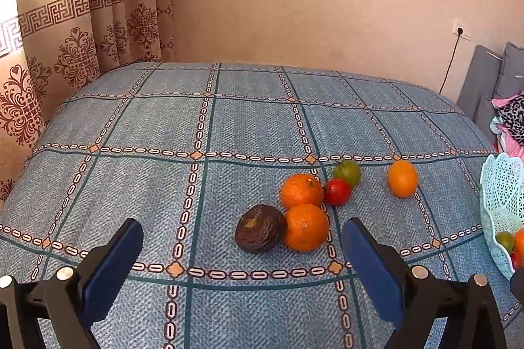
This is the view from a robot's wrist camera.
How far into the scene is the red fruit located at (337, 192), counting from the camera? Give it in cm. Somewhere near 21.8 cm.
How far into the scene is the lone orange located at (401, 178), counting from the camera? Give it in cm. Somewhere near 22.3 cm.
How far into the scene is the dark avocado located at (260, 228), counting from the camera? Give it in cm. Somewhere near 17.7 cm.
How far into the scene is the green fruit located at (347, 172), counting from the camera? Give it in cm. Somewhere near 23.2 cm.
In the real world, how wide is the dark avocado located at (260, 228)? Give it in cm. About 4.2 cm.
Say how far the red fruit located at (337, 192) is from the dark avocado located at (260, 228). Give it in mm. Somewhere around 88 mm.
